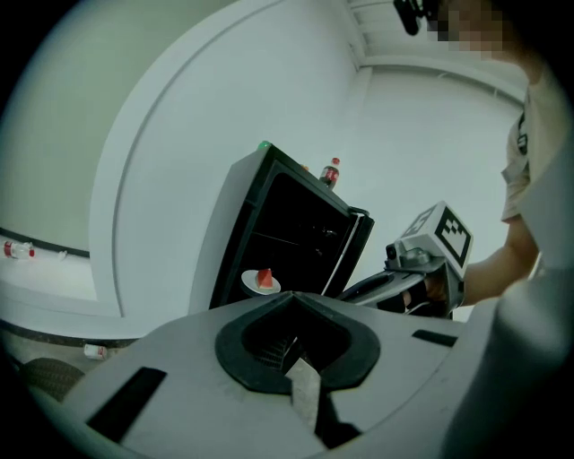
Estimate the camera's range to the spot at 339,263. [inches] Digits only.

17.5

Estimate the camera's range to the spot at 221,274. [inches] Digits only.

9.3

Estimate the camera's range to the spot at 314,104. [inches] Digits only.

26.0

